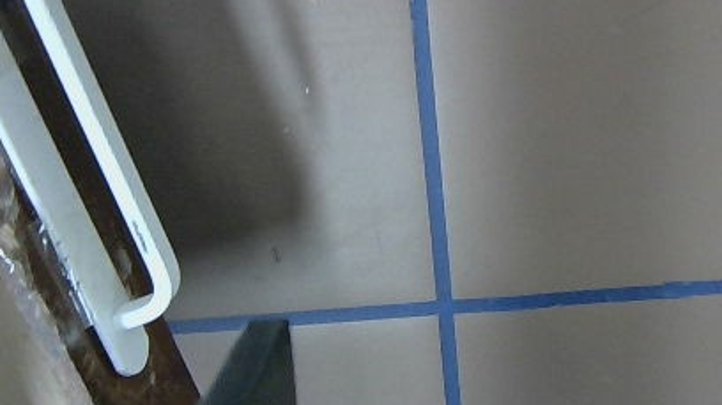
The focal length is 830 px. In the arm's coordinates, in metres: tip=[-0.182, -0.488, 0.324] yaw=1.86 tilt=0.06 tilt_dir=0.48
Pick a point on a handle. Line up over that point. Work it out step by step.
Handle: pixel (94, 121)
Spot straight below the gripper: (507, 53)
Gap right in the picture ≈ -0.162 m
Gap up in the picture ≈ 0.003 m
Picture right, in the arm's axes = (cos(yaw), sin(yaw)) = (cos(1.86), sin(1.86)) = (-0.285, 0.958)
Picture up, in the arm's axes = (-sin(yaw), cos(yaw)) = (-0.958, -0.285)
Move = gap right × picture right + gap up × picture up = -0.162 × (-0.285, 0.958) + 0.003 × (-0.958, -0.285) = (0.043, -0.156) m
Goal = tip + move = (-0.182, -0.488) + (0.043, -0.156) = (-0.139, -0.644) m
Distance to move = √(0.043² + (-0.156)²) = 0.162 m
Lined up to begin with (within 0.02 m)? 0.162 ≥ 0.02, so no
